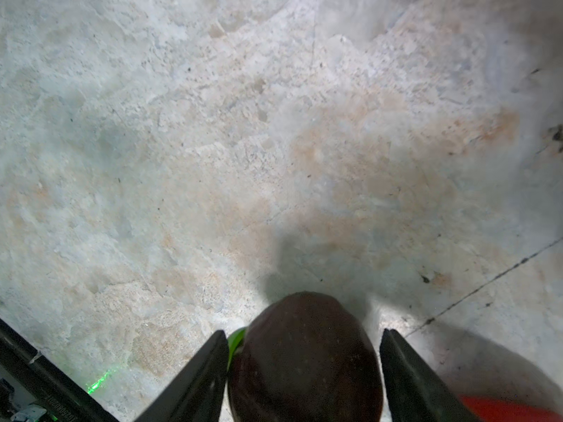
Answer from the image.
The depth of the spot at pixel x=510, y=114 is 8.2 centimetres.
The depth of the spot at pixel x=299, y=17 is 10.6 centimetres.
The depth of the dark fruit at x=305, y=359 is 7.6 centimetres.
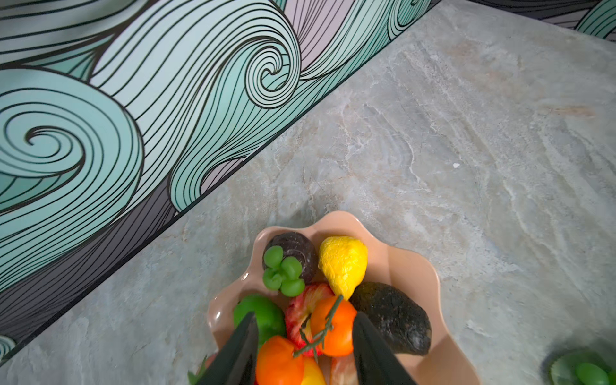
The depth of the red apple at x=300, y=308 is 21.5 centimetres.
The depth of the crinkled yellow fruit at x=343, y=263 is 21.6 centimetres.
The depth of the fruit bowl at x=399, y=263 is 22.8 centimetres.
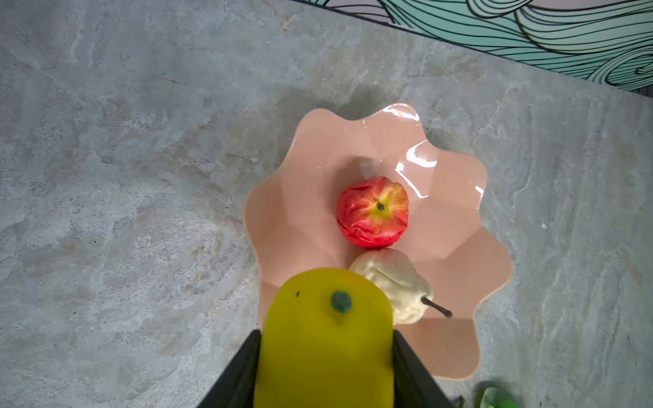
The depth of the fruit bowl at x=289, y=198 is 22.2 centimetres.
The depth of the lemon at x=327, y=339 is 7.4 centimetres.
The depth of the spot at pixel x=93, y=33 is 24.3 centimetres.
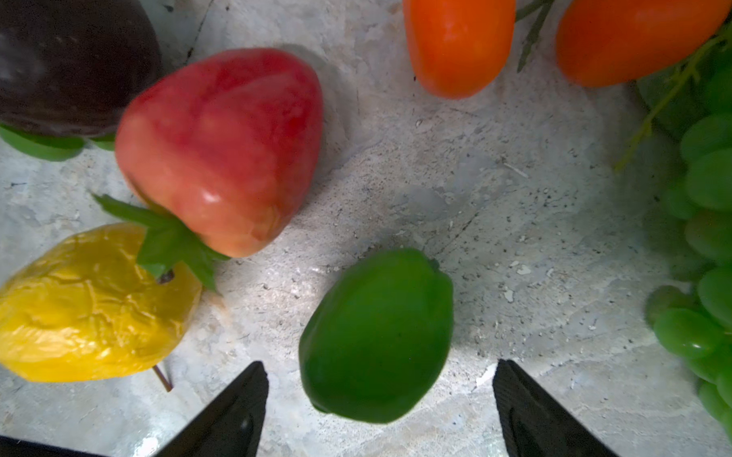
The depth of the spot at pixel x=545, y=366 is 12.5 centimetres.
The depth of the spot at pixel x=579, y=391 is 12.5 centimetres.
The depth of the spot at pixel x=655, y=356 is 11.9 centimetres.
